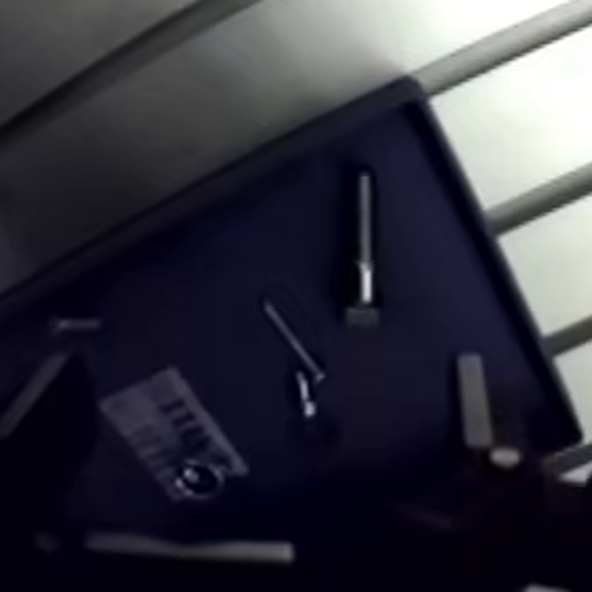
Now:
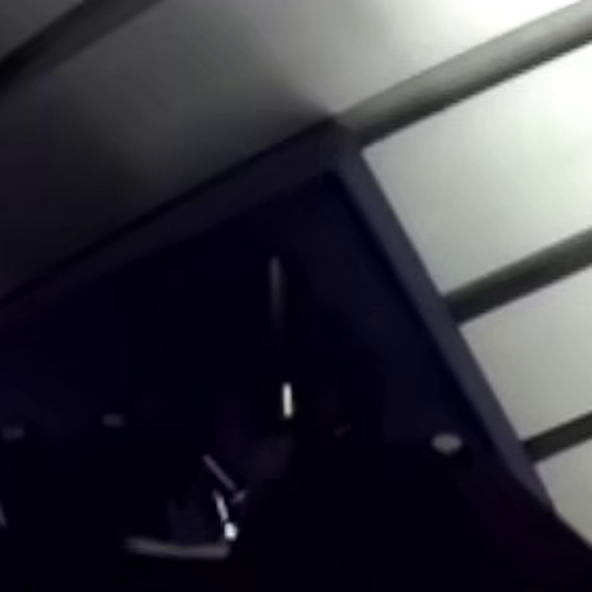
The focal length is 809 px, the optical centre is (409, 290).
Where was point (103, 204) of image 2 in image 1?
[229, 138]
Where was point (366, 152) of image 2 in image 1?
[432, 101]
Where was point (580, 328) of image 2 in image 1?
[589, 242]
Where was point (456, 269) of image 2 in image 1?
[494, 194]
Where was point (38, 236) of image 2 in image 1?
[173, 163]
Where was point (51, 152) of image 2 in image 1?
[190, 97]
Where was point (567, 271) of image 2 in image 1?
[579, 196]
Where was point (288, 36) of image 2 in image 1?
[377, 15]
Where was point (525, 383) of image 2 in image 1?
[548, 286]
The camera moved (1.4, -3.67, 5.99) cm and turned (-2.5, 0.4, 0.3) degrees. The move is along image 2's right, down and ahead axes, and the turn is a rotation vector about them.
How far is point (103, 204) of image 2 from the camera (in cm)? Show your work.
Match in image 1: (229, 138)
Lens distortion: too large to triangulate
Depth by eye ≈ 17.8 cm
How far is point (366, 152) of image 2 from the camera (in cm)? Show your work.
Match in image 1: (432, 101)
Lens distortion: small
Corrected for the turn = (432, 101) rotated by (2.5, -0.4, -0.3) degrees = (425, 63)
Disparity in y = 63 - 152 = -89 px
Pixels from centre = 63 - 290 = -227 px
Depth = (focal length * move down - pixels from centre * move ahead) / disparity = (809 * (-3.67) - (-227) * 5.99) / (-89) = (-2969.03 - (-1359.73)) / (-89) = -1609.3 / (-89) = 18.1 cm
